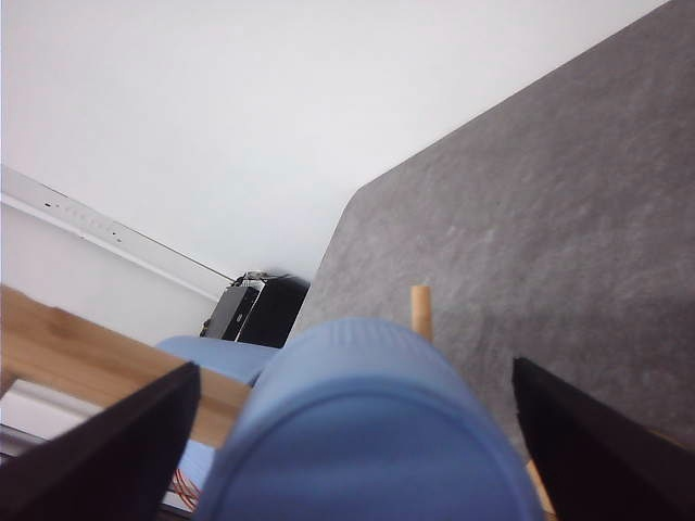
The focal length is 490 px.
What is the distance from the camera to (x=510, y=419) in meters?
0.380

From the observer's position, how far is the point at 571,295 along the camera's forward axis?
0.388 metres

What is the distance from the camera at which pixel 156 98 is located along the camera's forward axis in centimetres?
99.2

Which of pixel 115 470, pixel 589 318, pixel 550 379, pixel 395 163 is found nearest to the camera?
pixel 115 470

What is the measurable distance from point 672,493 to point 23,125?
1.587 meters

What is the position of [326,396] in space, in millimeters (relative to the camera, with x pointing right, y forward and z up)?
(-6, 90, -25)

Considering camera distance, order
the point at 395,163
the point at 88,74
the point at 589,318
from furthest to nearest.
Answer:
the point at 88,74
the point at 395,163
the point at 589,318

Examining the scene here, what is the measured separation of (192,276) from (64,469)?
2.063m

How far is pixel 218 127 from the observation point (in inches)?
39.56

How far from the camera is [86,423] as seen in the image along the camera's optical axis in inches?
3.61

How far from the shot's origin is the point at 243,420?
0.096 metres

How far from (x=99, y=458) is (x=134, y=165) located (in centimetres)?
142.2

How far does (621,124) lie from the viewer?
436 mm

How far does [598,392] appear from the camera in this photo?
1.077ft

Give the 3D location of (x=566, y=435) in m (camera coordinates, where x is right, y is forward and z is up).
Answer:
(0.042, 0.099, -0.035)

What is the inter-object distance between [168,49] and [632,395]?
0.846 m

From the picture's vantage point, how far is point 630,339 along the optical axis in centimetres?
32.8

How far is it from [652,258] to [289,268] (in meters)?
1.341

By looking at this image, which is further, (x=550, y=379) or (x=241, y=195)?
(x=241, y=195)

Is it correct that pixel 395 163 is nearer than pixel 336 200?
Yes

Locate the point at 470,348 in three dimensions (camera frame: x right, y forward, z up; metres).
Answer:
(0.107, 0.460, -0.084)

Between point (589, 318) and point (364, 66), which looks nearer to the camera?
point (589, 318)

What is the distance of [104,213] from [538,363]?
1.882 metres
